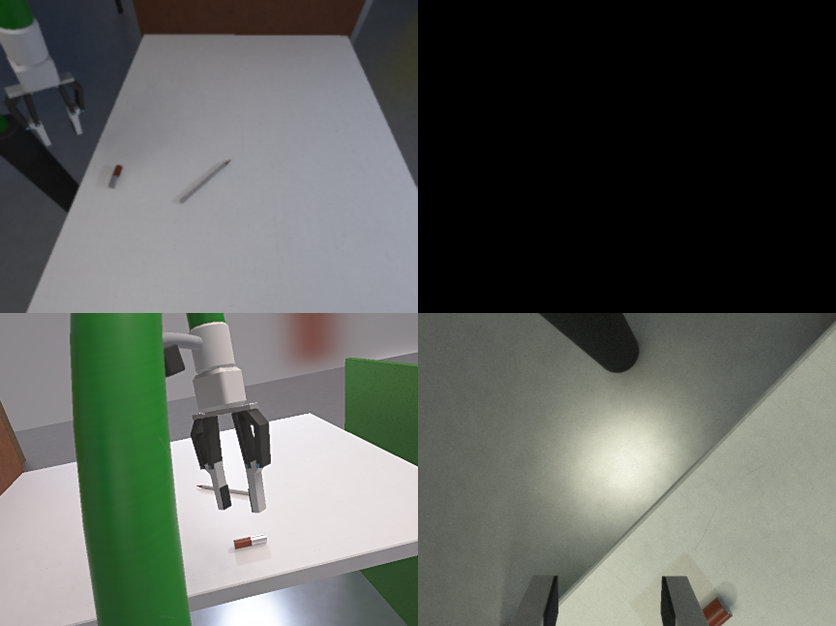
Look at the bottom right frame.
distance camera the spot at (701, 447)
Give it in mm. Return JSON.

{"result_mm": 894}

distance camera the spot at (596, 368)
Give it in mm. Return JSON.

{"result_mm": 910}

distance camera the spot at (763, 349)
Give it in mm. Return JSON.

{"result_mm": 863}

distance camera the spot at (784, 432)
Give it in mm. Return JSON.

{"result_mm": 265}

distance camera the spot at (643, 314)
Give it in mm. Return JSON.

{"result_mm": 889}

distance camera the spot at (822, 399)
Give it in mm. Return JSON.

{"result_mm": 261}

